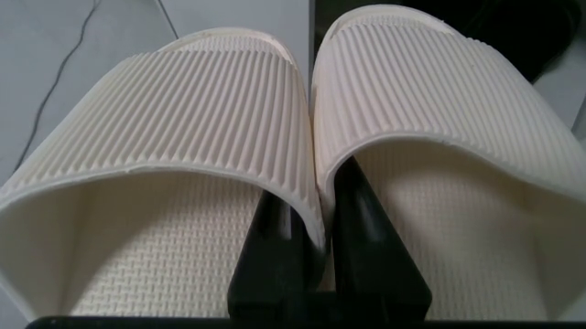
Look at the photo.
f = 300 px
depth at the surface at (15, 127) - 890 mm
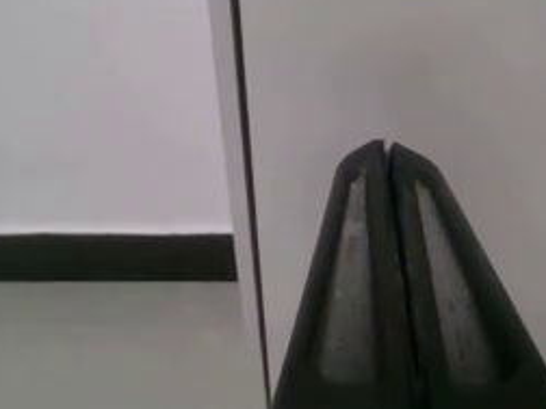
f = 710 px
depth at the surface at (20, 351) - 802 mm
